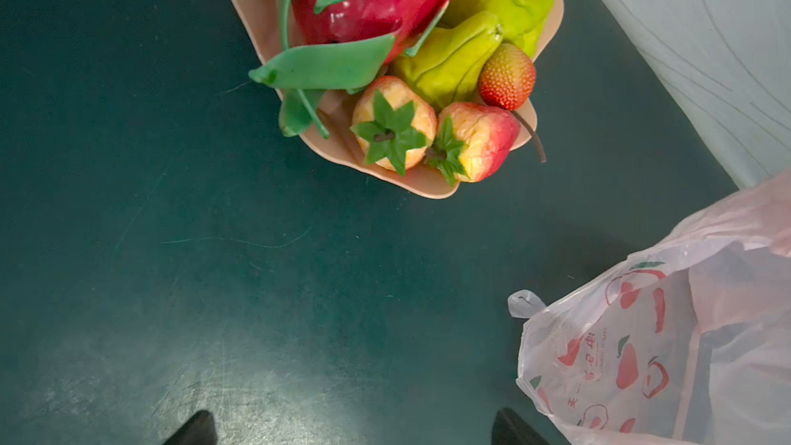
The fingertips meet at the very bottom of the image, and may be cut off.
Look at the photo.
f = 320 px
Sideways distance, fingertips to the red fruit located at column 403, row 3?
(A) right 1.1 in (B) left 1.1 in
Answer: (A)
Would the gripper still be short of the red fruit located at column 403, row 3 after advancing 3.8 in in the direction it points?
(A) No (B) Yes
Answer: (B)
